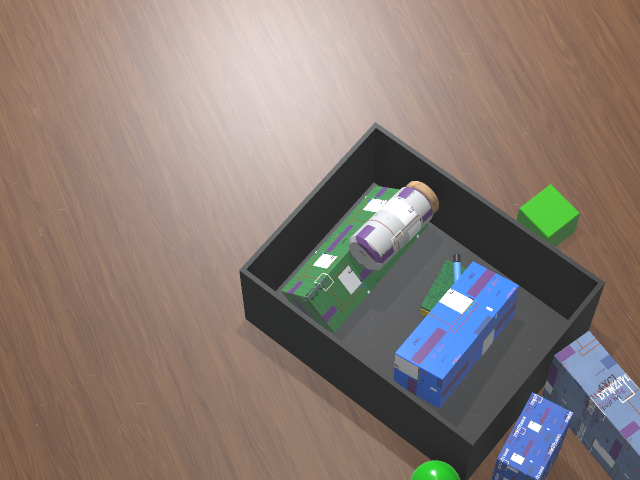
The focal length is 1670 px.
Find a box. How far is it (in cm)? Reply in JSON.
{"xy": [455, 334], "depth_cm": 228.0}
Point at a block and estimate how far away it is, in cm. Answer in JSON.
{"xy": [549, 216], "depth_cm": 243.6}
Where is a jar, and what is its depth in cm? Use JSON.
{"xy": [393, 225], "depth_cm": 233.1}
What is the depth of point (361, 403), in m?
2.365
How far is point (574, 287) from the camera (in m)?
2.333
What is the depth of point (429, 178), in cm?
238.7
